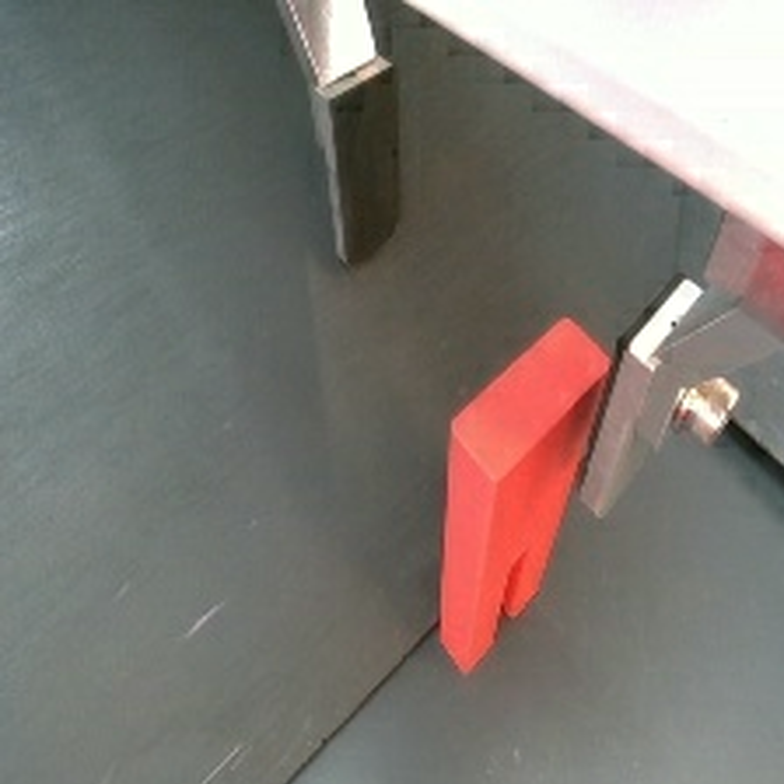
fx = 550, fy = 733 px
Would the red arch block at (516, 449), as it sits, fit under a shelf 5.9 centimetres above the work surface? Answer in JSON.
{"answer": false}
